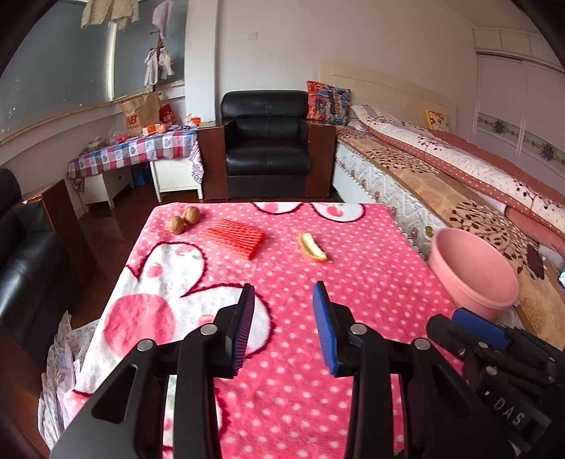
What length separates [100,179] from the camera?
1297mm

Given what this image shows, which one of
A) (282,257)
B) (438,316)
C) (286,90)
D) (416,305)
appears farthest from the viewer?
(286,90)

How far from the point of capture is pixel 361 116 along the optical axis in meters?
1.464

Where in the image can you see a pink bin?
(475, 274)

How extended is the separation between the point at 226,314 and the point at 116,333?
234 millimetres

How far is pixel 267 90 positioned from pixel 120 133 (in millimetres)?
1429

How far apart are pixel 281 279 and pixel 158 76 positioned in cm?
211.4

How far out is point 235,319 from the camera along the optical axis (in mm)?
87

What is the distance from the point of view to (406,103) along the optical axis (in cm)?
170.5

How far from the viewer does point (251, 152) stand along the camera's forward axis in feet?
4.568

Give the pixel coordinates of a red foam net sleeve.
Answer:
(236, 237)

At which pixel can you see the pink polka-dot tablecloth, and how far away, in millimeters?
(353, 282), 302 millimeters

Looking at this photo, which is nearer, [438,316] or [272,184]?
[438,316]

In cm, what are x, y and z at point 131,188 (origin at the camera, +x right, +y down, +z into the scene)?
(-155.2, -45.5, 179.2)

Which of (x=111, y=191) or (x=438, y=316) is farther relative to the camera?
(x=111, y=191)

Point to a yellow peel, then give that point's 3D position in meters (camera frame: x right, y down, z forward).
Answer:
(311,247), at (0.047, 0.025, 0.357)

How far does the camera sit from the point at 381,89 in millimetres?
1631

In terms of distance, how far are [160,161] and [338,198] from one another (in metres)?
1.364

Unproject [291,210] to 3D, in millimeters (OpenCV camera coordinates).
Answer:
(15, -45, 448)

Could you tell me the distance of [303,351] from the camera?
0.701 feet

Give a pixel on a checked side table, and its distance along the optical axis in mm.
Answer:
[141,152], 1255 mm

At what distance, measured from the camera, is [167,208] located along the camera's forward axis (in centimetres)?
43.0

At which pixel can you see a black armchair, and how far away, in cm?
(267, 148), 143.0 cm
